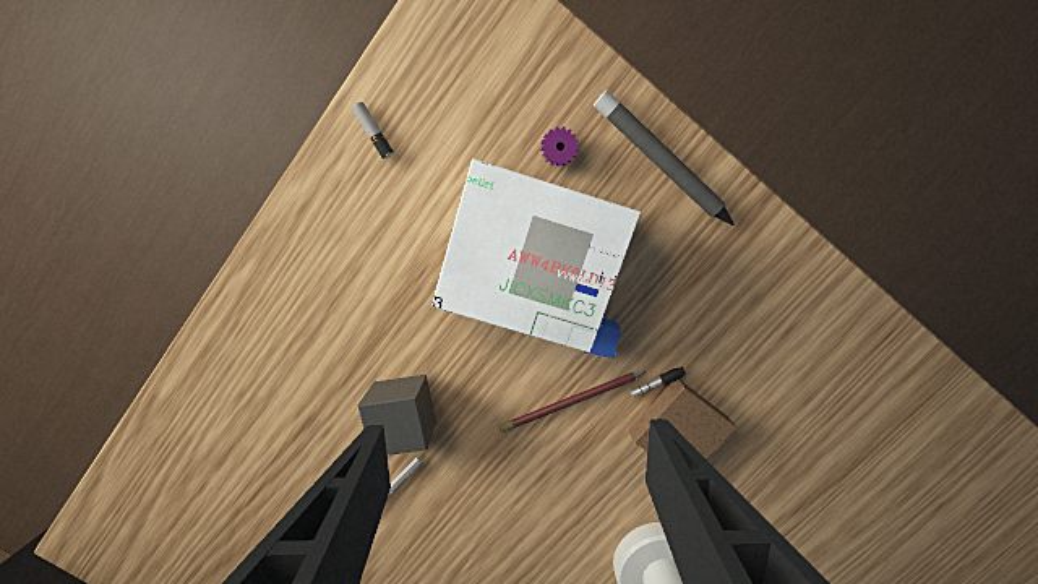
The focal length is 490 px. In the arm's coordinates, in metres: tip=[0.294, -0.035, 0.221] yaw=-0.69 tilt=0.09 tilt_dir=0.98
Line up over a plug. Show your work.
Plug: at (662, 380)
Going straight down, the gripper lands at: (517, 268)
Gap right in the image ≈ 0.126 m
Gap up in the image ≈ -0.115 m
Image right, in the arm's axes = (cos(yaw), sin(yaw)) = (cos(-0.69), sin(-0.69)) = (0.771, -0.637)
Image up, in the arm's axes = (-sin(yaw), cos(yaw)) = (0.637, 0.771)
Move = gap right × image right + gap up × image up = 0.126 × (0.771, -0.637) + (-0.115) × (0.637, 0.771) = (0.024, -0.169) m
New position = tip + move = (0.294, -0.035) + (0.024, -0.169) = (0.318, -0.204) m
Distance to move = √(0.024² + (-0.169)²) = 0.171 m
Already lined up (within 0.02 m)? 0.171 ≥ 0.02, so no
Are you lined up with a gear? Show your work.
Gear: at (560, 140)
Going straight down, the gripper lands at: (517, 268)
Gap right in the image ≈ 0.035 m
Gap up in the image ≈ 0.088 m
Image right, in the arm's axes = (cos(yaw), sin(yaw)) = (cos(-0.69), sin(-0.69)) = (0.771, -0.637)
Image up, in the arm's axes = (-sin(yaw), cos(yaw)) = (0.637, 0.771)
Move = gap right × image right + gap up × image up = 0.035 × (0.771, -0.637) + 0.088 × (0.637, 0.771) = (0.083, 0.046) m
New position = tip + move = (0.294, -0.035) + (0.083, 0.046) = (0.377, 0.011) m
Distance to move = √(0.083² + 0.046²) = 0.095 m
Lined up (within 0.02 m)? 0.095 ≥ 0.02, so no
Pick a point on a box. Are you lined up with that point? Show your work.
Box: at (534, 257)
Going straight down, the gripper lands at: (517, 268)
Gap right in the image ≈ 0.012 m
Gap up in the image ≈ 0.007 m
Image right, in the arm's axes = (cos(yaw), sin(yaw)) = (cos(-0.69), sin(-0.69)) = (0.771, -0.637)
Image up, in the arm's axes = (-sin(yaw), cos(yaw)) = (0.637, 0.771)
Move = gap right × image right + gap up × image up = 0.012 × (0.771, -0.637) + 0.007 × (0.637, 0.771) = (0.014, -0.002) m
New position = tip + move = (0.294, -0.035) + (0.014, -0.002) = (0.308, -0.037) m
Distance to move = √(0.014² + (-0.002)²) = 0.014 m
Lined up (within 0.02 m)? 0.014 < 0.02, so yes
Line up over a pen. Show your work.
Pen: at (570, 401)
Going straight down, the gripper lands at: (517, 268)
Gap right in the image ≈ 0.044 m
Gap up in the image ≈ -0.133 m
Image right, in the arm's axes = (cos(yaw), sin(yaw)) = (cos(-0.69), sin(-0.69)) = (0.771, -0.637)
Image up, in the arm's axes = (-sin(yaw), cos(yaw)) = (0.637, 0.771)
Move = gap right × image right + gap up × image up = 0.044 × (0.771, -0.637) + (-0.133) × (0.637, 0.771) = (-0.051, -0.131) m
New position = tip + move = (0.294, -0.035) + (-0.051, -0.131) = (0.243, -0.166) m
Distance to move = √((-0.051)² + (-0.131)²) = 0.141 m
Already lined up (within 0.02 m)? 0.141 ≥ 0.02, so no
